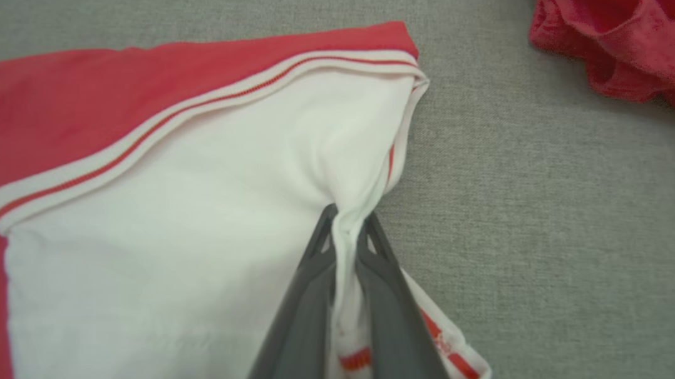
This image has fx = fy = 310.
Next, the distance between the panel at [154, 226] and point [475, 278].
=> Approximately 123 mm.
Are the camera and the panel at [154, 226] separated by more than 50 mm?
=> Yes
So which is further, point [605, 102] or point [475, 278]?
=> I'd go with point [605, 102].
Estimate how far from the lens point [170, 161] is.
=> The depth is 126 mm.
I'd like the distance from the camera to point [19, 318].
=> Somewhere near 105 mm.
Along the viewing direction, how far away is point [215, 170]?
=> 124 mm from the camera.
Estimate how far from the lens point [57, 58] is.
=> The depth is 151 mm.
